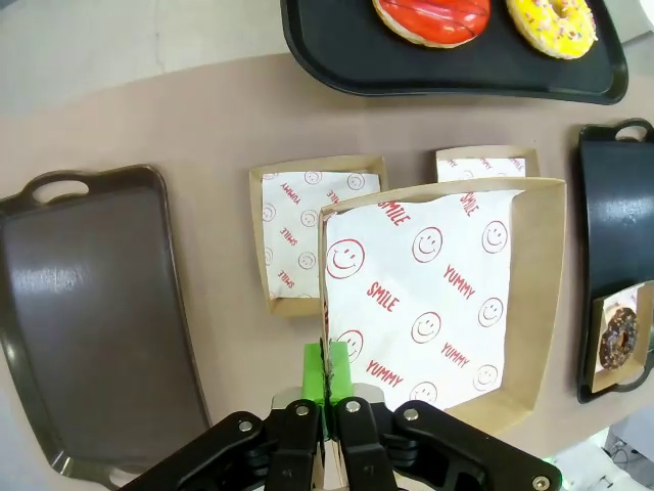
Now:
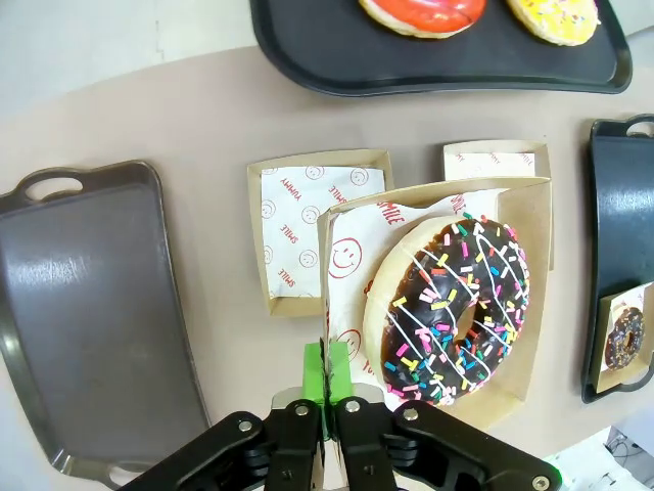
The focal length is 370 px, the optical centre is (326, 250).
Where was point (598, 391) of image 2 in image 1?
[593, 391]
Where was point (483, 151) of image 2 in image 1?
[475, 157]
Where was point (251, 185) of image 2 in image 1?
[253, 189]
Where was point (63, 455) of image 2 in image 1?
[63, 457]
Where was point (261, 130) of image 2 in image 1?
[262, 137]
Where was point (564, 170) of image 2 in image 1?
[554, 174]
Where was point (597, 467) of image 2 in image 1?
[595, 470]
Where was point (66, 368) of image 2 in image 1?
[69, 369]
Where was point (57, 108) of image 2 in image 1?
[64, 114]
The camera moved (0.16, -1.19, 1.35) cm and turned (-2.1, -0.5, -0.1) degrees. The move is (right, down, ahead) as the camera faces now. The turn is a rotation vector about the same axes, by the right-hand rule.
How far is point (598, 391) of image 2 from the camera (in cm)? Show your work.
Same point in image 1: (593, 391)
Lens distortion: too large to triangulate
Depth by eye ≈ 39.4 cm
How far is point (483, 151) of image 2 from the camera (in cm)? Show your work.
Same point in image 1: (475, 157)
Lens distortion: too large to triangulate
Depth by eye ≈ 36.3 cm
